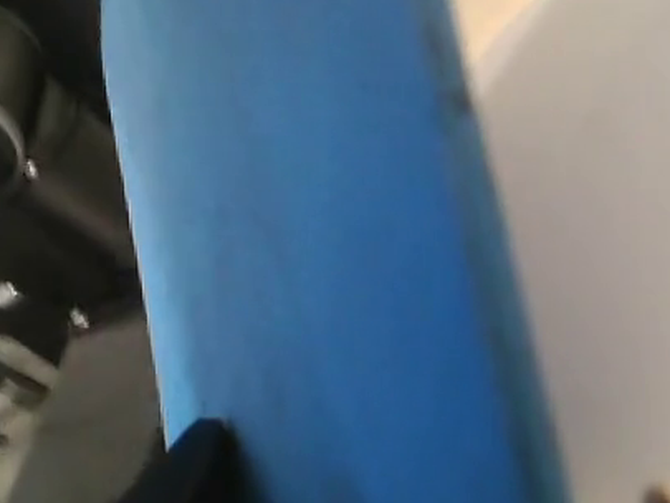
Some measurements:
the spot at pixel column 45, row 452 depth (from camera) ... 45.7 cm.
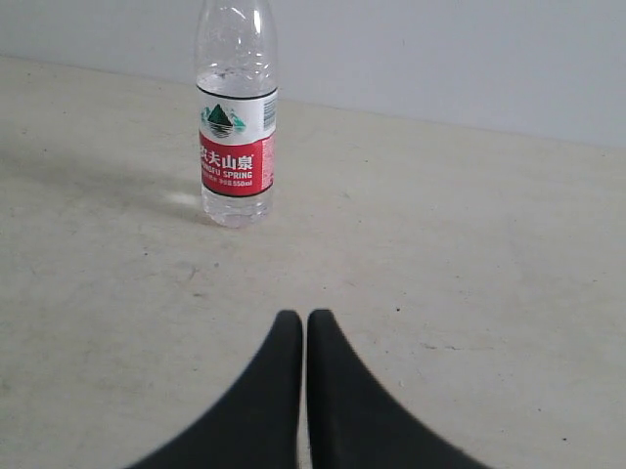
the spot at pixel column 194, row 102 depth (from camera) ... 65.9 cm.
